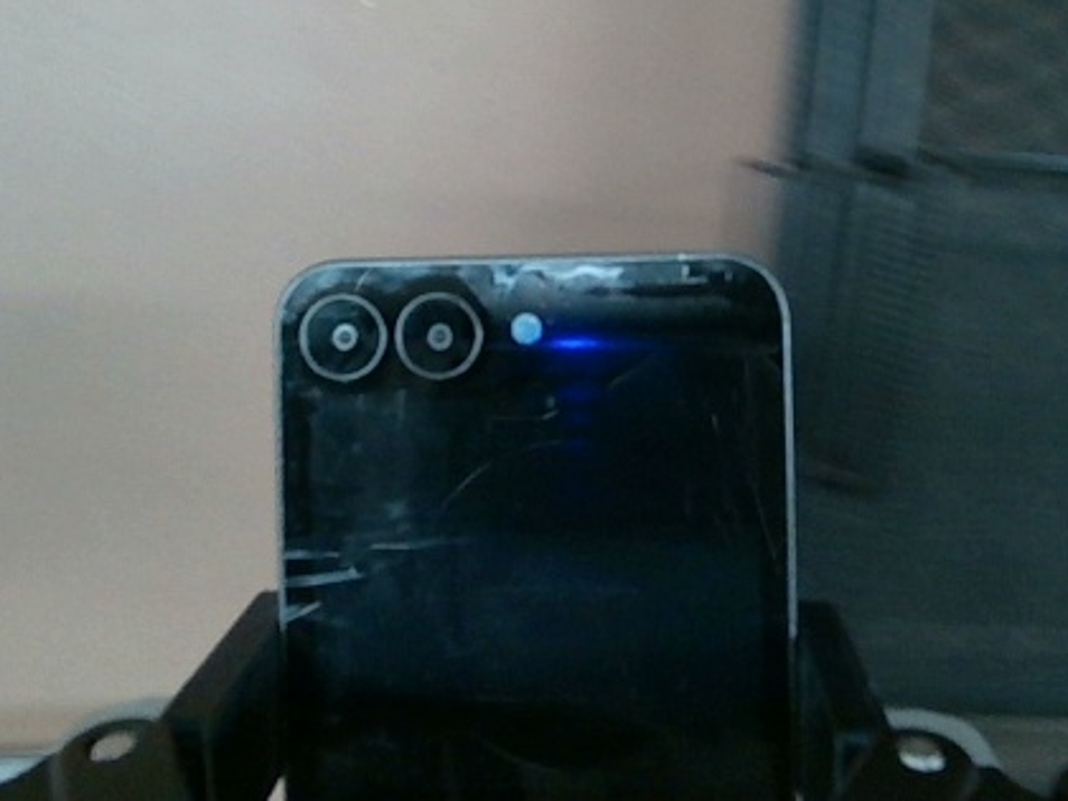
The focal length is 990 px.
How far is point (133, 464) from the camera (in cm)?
37.1
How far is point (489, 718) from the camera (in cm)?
13.7
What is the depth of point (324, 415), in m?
0.137
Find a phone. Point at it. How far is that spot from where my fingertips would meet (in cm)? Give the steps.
Where the fingertips would meet: pixel (554, 636), depth: about 16.4 cm
Phone: pixel (537, 451), depth: about 13.8 cm
Ahead = object depth - fingertip depth = 13.8 - 16.4 = -2.6 cm
Right of the fingertips: about -0.1 cm
Down from the fingertips: about -3.6 cm
Total distance = sqrt(ahead^2 + right^2 + down^2) = sqrt((-2.6)^2 + (-0.1)^2 + (-3.6)^2) = 4.4 cm
